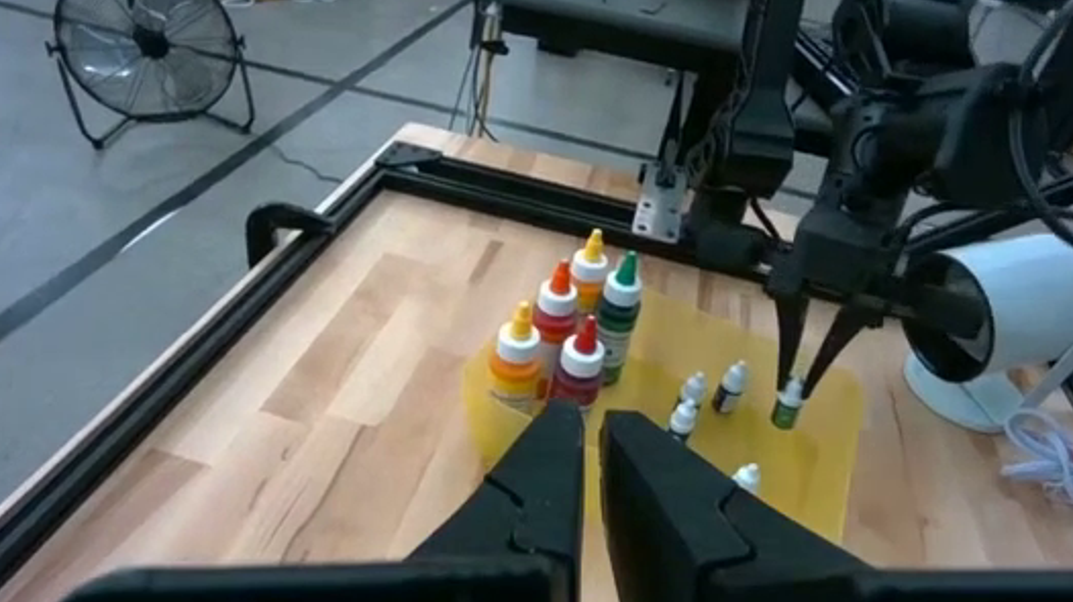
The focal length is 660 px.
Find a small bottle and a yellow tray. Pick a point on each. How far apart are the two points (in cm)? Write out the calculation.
Small bottle: pixel (517, 356), depth ≈ 42.8 cm
Yellow tray: pixel (684, 339), depth ≈ 57.2 cm
Gap in the image plane ≈ 14.0 cm
Depth gap = 57.2 − 42.8 = 14.4 cm
Straight-line distance = √(gap in the image plane² + depth gap²) = √(14.0² + 14.4²) = 20.1 cm
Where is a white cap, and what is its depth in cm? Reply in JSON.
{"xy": [684, 413], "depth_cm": 48.6}
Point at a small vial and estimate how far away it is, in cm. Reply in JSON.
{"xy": [788, 403], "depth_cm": 49.1}
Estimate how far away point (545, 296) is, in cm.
47.4
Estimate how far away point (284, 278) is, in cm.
58.1
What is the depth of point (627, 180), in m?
0.827
